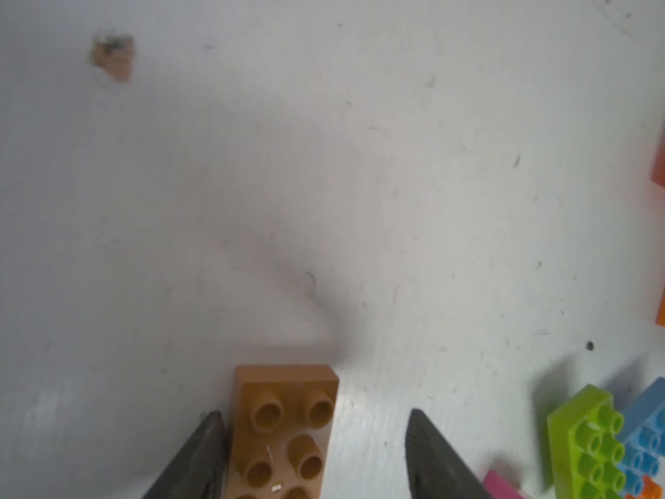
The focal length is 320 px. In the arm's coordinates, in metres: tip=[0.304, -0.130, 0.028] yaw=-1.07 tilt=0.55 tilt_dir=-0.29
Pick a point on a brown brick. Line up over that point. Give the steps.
Brown brick: pixel (285, 429)
Going straight down, the gripper lands at: (295, 414)
Error right in the image ≈ -0.005 m
Error up in the image ≈ -0.001 m
Image right, in the arm's axes = (cos(yaw), sin(yaw)) = (cos(-1.07), sin(-1.07)) = (0.480, -0.877)
Image up, in the arm's axes = (-sin(yaw), cos(yaw)) = (0.877, 0.480)
Move = error right × image right + error up × image up = -0.005 × (0.480, -0.877) + (-0.001) × (0.877, 0.480) = (-0.003, 0.004) m
New position = tip + move = (0.304, -0.130) + (-0.003, 0.004) = (0.301, -0.126) m
Length of the move = √((-0.003)² + 0.004²) = 0.005 m
Lined up before moving (within 0.02 m)? 0.005 < 0.02, so yes
